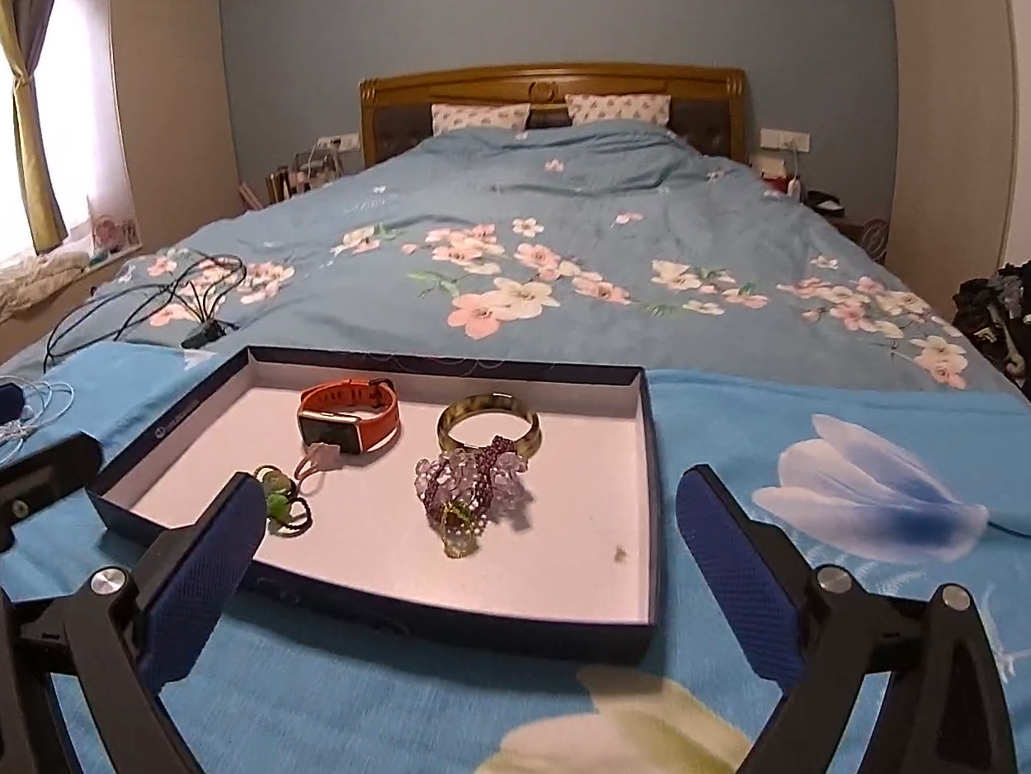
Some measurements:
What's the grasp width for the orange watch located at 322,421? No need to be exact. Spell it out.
Six centimetres
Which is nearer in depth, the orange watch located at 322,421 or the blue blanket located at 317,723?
The blue blanket
